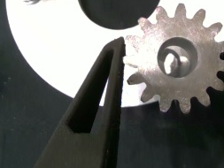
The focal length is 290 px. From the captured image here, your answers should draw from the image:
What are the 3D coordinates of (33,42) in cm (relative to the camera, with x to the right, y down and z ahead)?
(-4.5, -2.4, 17.4)

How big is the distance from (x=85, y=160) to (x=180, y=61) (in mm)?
61

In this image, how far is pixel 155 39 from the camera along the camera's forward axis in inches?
4.12

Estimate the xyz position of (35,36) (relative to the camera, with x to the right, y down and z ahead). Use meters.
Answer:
(-0.044, -0.028, 0.174)

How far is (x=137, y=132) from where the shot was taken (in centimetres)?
17.0

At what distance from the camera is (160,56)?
0.360 feet

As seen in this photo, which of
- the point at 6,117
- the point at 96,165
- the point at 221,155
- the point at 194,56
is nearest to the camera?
the point at 96,165

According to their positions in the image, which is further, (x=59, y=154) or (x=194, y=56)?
(x=194, y=56)

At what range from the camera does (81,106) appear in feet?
0.29

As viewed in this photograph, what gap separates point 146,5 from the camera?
0.544ft

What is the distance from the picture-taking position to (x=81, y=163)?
0.234 feet

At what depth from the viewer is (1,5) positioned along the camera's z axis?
186mm

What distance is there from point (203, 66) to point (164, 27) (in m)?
0.02

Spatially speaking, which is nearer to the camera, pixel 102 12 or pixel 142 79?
pixel 142 79

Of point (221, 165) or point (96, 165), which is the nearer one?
point (96, 165)

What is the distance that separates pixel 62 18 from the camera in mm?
170

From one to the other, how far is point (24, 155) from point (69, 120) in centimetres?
11.3

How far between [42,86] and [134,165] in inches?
2.83

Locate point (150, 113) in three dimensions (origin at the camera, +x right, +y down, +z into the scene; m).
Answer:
(0.023, 0.017, 0.168)

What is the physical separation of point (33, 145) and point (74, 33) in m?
0.07

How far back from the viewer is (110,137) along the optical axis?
0.08m

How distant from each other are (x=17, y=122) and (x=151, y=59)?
0.11 metres

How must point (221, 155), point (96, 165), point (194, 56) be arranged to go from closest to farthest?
point (96, 165), point (194, 56), point (221, 155)
